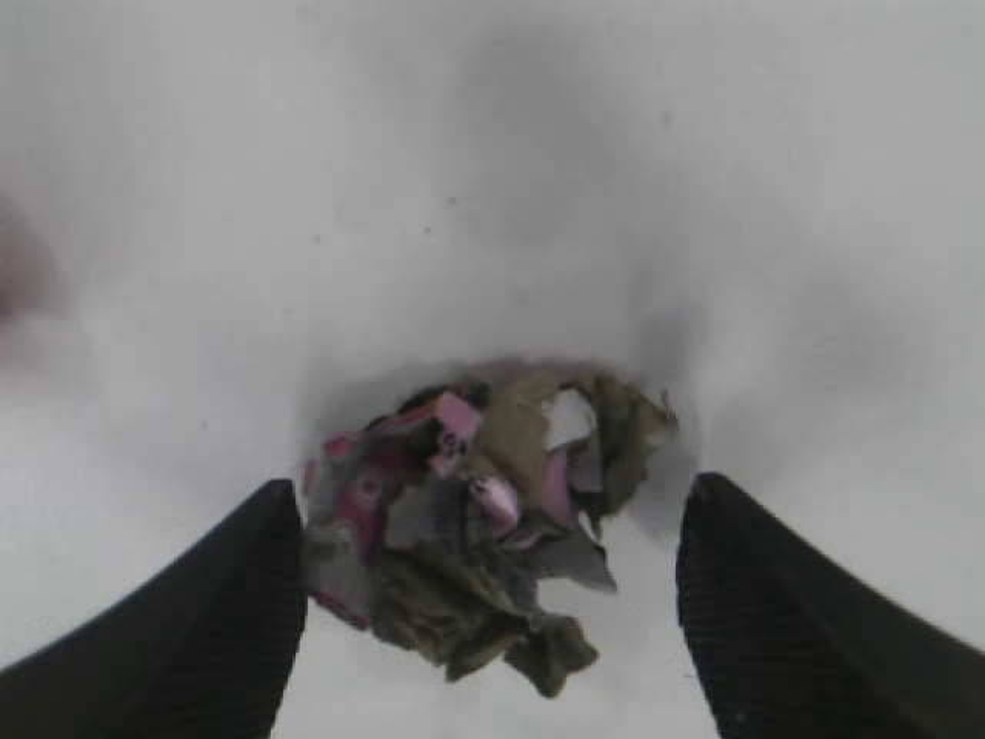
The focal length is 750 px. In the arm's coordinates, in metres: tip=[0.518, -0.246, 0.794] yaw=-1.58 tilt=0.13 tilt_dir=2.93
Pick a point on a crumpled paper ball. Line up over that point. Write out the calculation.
Crumpled paper ball: pixel (477, 524)
Going straight down, the gripper lands at: (487, 499)
Gap right in the picture ≈ -0.002 m
Gap up in the picture ≈ 0.008 m (measured parallel to the ground, though from here the point appears below the landing spot)
Picture right, in the arm's axes = (cos(yaw), sin(yaw)) = (cos(-1.58), sin(-1.58)) = (-0.009, -1.000)
Picture up, in the arm's axes = (-sin(yaw), cos(yaw)) = (1.000, -0.009)
Move = gap right × picture right + gap up × picture up = -0.002 × (-0.009, -1.000) + 0.008 × (1.000, -0.009) = (0.008, 0.002) m
Target = tip + move = (0.518, -0.246) + (0.008, 0.002) = (0.526, -0.244) m
Distance to move = √(0.008² + 0.002²) = 0.008 m
Already lined up (within 0.02 m)? 0.008 < 0.02, so yes
